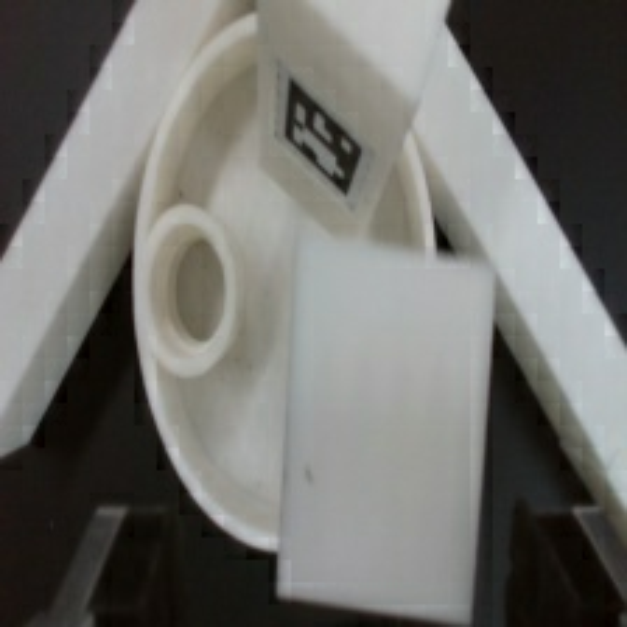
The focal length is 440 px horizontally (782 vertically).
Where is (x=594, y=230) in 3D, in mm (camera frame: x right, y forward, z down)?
(111, 178, -17)

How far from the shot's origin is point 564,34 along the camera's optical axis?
176 millimetres

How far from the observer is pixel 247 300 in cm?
16.8

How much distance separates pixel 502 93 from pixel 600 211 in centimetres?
4.8

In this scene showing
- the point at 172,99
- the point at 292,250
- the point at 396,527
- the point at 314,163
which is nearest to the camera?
the point at 396,527

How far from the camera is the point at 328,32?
8.5cm

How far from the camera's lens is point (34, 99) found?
0.17 m

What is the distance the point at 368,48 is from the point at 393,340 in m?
0.03

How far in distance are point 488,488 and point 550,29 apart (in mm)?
106

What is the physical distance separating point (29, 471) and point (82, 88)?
8.9 centimetres

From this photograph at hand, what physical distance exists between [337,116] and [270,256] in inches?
2.76

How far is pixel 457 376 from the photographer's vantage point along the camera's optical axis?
0.08 meters

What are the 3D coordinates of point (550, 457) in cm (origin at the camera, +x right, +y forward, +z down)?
(9.4, 18.0, 3.4)

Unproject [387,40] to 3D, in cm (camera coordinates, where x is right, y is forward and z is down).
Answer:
(1.3, 8.4, -2.9)

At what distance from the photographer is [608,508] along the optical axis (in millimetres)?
164

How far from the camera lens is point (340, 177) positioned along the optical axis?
0.12 m

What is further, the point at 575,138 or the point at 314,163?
the point at 575,138

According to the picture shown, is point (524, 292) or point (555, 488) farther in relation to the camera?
point (555, 488)

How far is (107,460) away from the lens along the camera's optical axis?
178 mm

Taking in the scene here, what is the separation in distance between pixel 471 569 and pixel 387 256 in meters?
0.04

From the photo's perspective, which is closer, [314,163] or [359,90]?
[359,90]

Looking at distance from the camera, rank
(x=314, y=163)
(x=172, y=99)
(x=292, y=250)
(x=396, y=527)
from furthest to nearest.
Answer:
1. (x=292, y=250)
2. (x=172, y=99)
3. (x=314, y=163)
4. (x=396, y=527)

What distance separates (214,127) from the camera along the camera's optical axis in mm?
165
